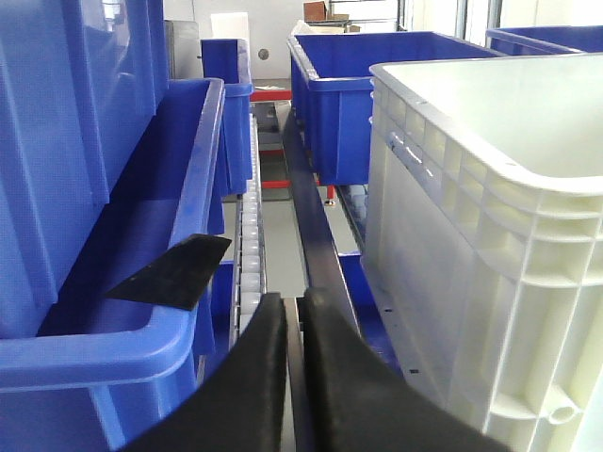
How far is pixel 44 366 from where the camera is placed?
0.595ft

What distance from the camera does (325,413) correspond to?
0.259 feet

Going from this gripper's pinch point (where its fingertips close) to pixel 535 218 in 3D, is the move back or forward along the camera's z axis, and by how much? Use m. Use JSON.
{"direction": "forward", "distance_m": 0.081}

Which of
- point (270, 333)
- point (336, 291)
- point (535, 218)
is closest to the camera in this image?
point (270, 333)

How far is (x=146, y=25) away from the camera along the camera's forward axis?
1.616ft

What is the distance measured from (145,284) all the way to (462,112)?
38.2cm

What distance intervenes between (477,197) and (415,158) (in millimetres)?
93

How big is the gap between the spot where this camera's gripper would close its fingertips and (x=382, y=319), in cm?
33.3

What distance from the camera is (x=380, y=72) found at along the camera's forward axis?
0.41 metres

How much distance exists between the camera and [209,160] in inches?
14.61

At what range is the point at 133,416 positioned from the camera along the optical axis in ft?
0.70

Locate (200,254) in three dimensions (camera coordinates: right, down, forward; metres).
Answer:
(-0.048, 0.025, 0.252)

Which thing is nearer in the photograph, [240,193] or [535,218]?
[535,218]

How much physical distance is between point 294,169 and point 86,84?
521mm

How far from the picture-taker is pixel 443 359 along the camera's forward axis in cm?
32.8

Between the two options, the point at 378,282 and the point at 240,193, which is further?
the point at 240,193

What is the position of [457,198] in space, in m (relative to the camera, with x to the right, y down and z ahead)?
(0.094, -0.006, 0.260)

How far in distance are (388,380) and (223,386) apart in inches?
1.09

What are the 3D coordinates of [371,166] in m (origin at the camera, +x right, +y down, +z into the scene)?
(0.081, -0.042, 0.456)

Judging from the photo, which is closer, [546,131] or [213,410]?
[213,410]

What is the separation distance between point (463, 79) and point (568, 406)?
0.33 meters

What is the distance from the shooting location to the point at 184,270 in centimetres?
23.9

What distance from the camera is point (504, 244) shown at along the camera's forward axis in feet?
0.72

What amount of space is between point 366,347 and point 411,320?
1.069 feet

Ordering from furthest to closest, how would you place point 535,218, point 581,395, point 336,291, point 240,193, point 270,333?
point 240,193 → point 336,291 → point 581,395 → point 535,218 → point 270,333

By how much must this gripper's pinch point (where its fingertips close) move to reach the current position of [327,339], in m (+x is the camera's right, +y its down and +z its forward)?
(0.007, -0.004, -0.027)

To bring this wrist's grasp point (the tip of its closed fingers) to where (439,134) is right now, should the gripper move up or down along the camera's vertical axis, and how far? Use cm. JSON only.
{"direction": "up", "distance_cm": 7.5}
